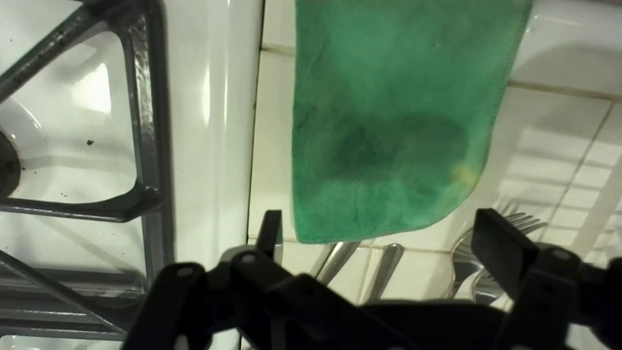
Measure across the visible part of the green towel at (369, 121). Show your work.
Real size ≈ 10.7 cm
Opposite edges: (293, 121), (493, 121)
Size in the image = 493 − 293 = 200 px
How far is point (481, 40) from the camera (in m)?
0.168
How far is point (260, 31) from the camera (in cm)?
16.8
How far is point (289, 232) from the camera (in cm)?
22.1
